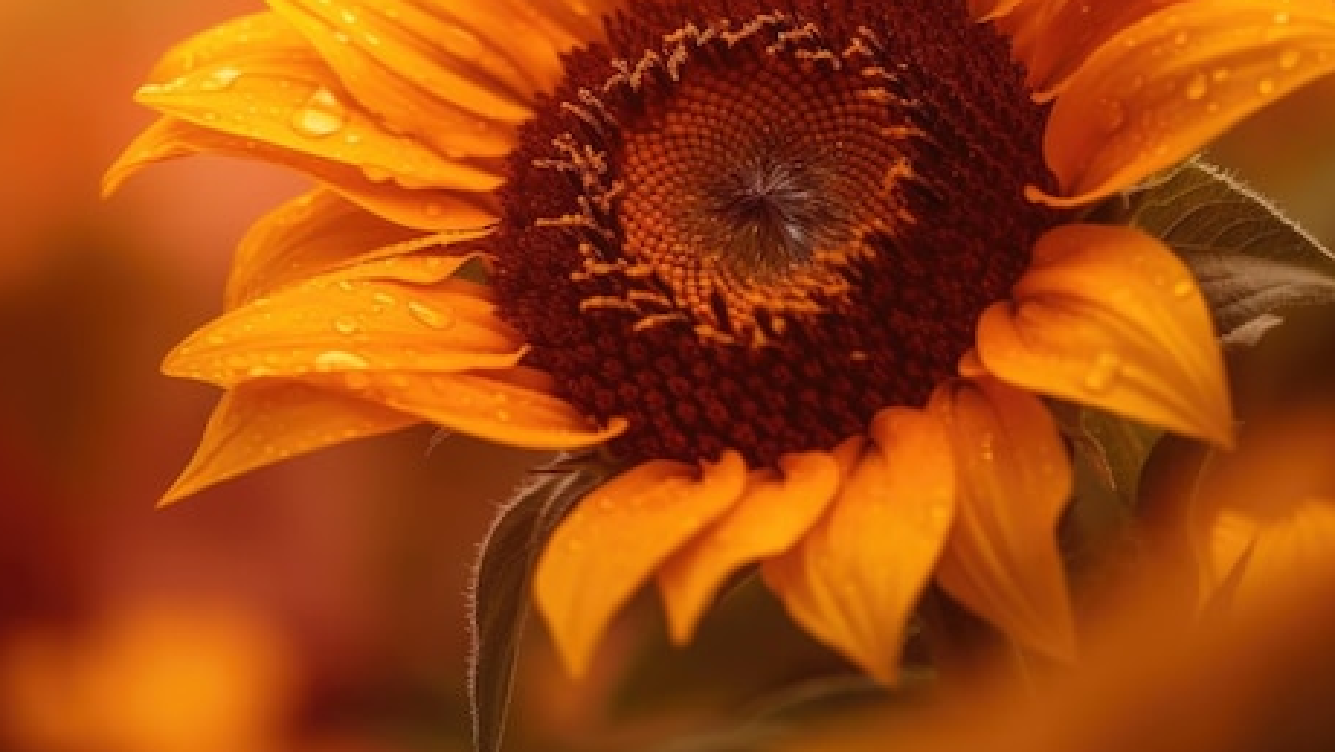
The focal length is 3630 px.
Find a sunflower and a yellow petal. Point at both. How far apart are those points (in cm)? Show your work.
Sunflower: pixel (756, 140), depth ≈ 44.1 cm
Yellow petal: pixel (317, 169), depth ≈ 44.4 cm
Offset in the image plane ≈ 5.4 cm
Depth offset = 44.4 - 44.1 = 0.3 cm
Total distance = √(offset in the image plane² + depth offset²) = √(5.4² + 0.3²) = 5.4 cm
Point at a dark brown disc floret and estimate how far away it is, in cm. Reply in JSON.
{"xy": [767, 210], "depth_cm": 43.1}
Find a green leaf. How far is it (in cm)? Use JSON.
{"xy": [1237, 248], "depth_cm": 40.5}
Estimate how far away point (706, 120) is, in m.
0.446
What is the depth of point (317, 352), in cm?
41.2
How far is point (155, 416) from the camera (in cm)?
49.5
